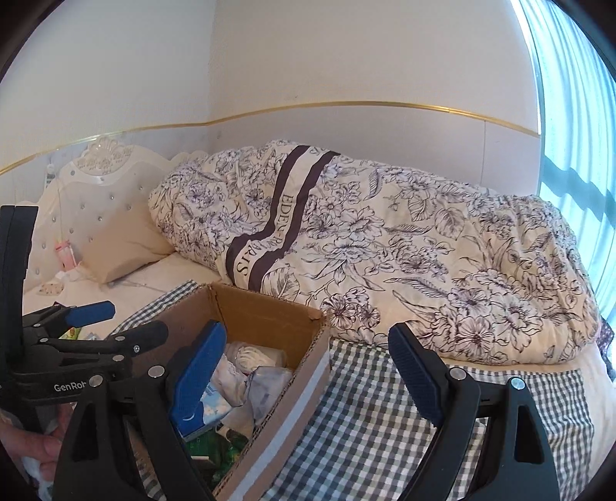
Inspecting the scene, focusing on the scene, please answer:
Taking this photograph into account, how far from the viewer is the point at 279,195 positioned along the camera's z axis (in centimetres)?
74.4

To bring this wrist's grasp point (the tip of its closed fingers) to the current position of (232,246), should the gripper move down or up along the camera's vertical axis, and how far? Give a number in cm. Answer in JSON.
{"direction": "up", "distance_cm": 6.6}

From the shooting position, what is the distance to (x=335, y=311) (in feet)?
1.447

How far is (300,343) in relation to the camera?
340mm

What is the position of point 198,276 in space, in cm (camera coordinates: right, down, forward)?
(-32.9, 5.4, 66.4)

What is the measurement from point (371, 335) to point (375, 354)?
0.038 m

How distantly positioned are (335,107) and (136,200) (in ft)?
3.801

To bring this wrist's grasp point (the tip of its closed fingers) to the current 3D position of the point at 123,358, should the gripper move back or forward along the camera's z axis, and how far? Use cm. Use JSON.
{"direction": "back", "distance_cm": 3.7}

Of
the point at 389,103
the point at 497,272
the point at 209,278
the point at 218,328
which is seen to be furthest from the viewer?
the point at 389,103

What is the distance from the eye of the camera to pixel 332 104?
1.030 meters

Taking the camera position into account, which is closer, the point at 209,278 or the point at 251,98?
the point at 209,278

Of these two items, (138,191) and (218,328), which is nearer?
(218,328)

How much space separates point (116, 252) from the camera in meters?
0.645

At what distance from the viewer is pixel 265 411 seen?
7.91 inches

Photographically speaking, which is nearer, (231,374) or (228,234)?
(231,374)

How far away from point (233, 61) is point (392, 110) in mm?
1129

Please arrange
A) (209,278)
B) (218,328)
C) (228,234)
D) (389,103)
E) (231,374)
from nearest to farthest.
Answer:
(218,328), (231,374), (228,234), (209,278), (389,103)

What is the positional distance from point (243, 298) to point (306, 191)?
0.461 meters

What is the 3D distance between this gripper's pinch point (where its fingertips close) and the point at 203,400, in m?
0.197

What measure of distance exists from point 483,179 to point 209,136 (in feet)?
5.696

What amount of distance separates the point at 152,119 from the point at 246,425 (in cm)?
161.0

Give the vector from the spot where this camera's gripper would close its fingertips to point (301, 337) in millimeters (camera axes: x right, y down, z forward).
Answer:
(-10, 78, 205)

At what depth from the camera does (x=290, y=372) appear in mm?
251

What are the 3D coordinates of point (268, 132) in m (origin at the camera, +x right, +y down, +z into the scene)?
(-0.230, -0.742, 1.250)

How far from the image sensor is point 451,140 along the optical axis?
0.847 meters

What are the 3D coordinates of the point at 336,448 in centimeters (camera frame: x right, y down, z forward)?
(3.9, 26.0, 24.9)

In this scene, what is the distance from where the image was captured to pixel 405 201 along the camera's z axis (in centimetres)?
63.6
